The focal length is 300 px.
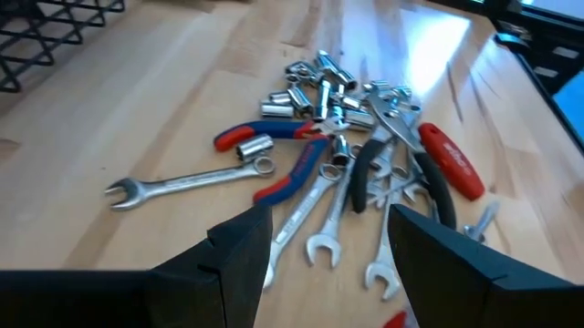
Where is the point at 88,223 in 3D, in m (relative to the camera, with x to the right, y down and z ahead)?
(-0.122, 0.034, 0.173)

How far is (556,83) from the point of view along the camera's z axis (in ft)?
2.066

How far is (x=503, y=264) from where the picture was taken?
2.44 inches

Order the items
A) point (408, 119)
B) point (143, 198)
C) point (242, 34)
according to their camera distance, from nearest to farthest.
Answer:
1. point (143, 198)
2. point (408, 119)
3. point (242, 34)

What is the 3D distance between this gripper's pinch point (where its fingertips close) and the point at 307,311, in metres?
0.085

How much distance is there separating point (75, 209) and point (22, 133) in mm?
80

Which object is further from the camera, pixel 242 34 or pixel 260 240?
pixel 242 34

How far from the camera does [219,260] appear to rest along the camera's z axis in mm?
65

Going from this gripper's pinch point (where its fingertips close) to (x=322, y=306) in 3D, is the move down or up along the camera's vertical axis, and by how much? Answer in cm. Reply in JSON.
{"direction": "down", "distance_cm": 6.2}

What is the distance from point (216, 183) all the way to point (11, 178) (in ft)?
0.408

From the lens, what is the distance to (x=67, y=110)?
0.734ft

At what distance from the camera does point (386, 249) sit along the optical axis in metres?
0.198

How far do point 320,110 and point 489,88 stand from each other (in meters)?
0.268

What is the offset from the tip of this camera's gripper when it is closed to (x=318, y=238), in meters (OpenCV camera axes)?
(0.006, 0.027, 0.083)

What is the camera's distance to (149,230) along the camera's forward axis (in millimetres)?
177

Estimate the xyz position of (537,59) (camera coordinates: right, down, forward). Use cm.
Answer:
(50.5, -22.3, 60.6)

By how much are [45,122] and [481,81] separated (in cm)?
47.6

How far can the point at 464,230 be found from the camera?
0.738 ft

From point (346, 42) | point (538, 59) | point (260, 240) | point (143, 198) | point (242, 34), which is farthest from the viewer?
point (538, 59)

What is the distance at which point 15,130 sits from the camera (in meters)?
0.204

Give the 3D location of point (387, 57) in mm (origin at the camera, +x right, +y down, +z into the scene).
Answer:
(120, -142, 382)

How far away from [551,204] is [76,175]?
384 millimetres

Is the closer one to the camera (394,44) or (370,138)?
(370,138)

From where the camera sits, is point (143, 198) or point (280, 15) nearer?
point (143, 198)

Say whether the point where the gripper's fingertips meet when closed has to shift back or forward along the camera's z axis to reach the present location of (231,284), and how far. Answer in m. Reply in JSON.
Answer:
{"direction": "back", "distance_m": 0.040}

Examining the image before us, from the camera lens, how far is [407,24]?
472 millimetres

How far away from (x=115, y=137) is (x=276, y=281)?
0.157m
